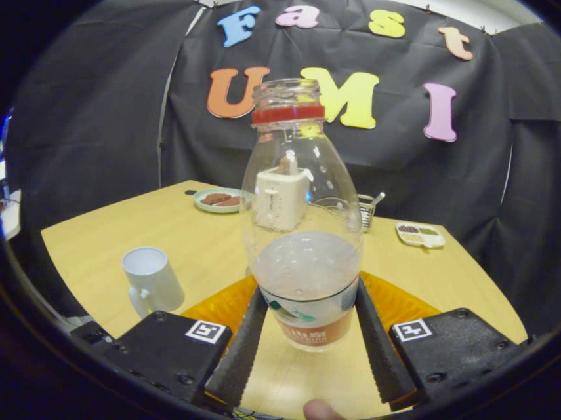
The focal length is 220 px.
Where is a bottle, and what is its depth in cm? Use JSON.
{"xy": [301, 215], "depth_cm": 8.9}
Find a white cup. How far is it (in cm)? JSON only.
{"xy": [155, 293], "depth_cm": 21.9}
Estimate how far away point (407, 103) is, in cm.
77.5
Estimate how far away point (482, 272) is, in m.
0.38
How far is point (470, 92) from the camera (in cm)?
68.6
